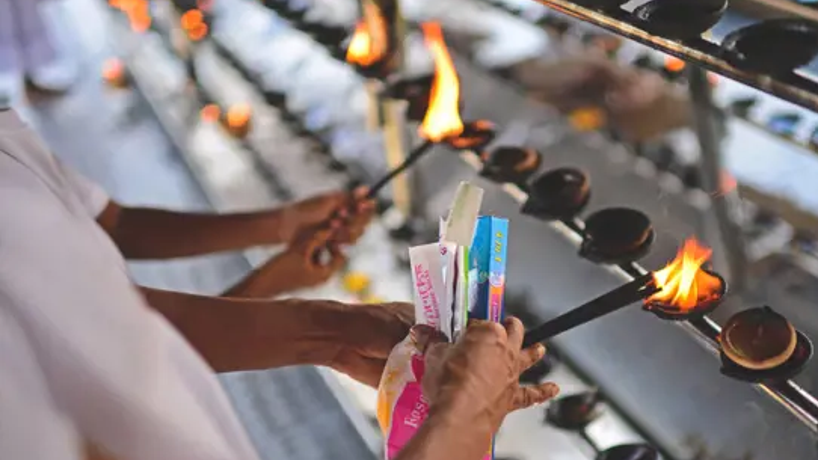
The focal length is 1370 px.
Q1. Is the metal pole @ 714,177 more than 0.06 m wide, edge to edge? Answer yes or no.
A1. no

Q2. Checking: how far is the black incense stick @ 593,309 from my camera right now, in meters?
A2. 0.83 m

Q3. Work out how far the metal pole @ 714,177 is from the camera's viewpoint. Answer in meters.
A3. 1.73 m

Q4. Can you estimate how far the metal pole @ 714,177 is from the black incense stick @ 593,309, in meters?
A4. 0.94 m

